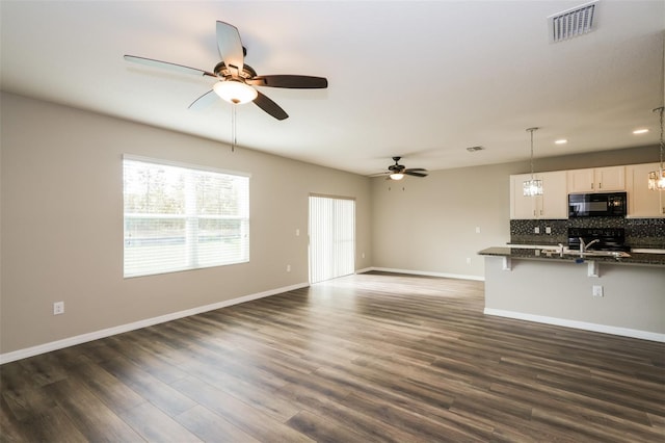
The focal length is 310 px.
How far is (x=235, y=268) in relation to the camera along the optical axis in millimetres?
5230

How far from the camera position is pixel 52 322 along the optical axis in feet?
11.0

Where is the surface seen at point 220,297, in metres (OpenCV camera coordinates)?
(-1.79, 1.22, 5.01)

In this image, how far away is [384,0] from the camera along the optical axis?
185 cm

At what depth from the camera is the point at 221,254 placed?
200 inches

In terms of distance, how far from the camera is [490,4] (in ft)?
6.18

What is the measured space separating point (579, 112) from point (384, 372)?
145 inches

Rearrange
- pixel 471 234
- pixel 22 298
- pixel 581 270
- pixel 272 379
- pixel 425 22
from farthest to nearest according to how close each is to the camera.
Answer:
pixel 471 234 > pixel 581 270 > pixel 22 298 > pixel 272 379 > pixel 425 22

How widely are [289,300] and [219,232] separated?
164cm

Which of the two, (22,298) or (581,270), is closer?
(22,298)

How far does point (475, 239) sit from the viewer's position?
7.19m

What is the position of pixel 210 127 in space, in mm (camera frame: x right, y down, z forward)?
(-1651, -1271, 4238)

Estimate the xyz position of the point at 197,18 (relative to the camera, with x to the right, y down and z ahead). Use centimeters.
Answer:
(-86, -130, 201)

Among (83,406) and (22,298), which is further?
(22,298)

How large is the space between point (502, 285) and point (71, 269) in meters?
5.42

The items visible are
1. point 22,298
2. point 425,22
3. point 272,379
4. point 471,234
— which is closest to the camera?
point 425,22

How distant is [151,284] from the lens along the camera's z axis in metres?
4.16

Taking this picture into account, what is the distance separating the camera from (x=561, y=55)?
2.45 m

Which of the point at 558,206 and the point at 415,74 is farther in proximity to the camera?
the point at 558,206

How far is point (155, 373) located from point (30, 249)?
192cm

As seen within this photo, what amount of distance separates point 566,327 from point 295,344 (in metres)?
3.42

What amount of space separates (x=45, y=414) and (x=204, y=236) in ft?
9.36

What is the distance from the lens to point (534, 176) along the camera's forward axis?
6.07 meters
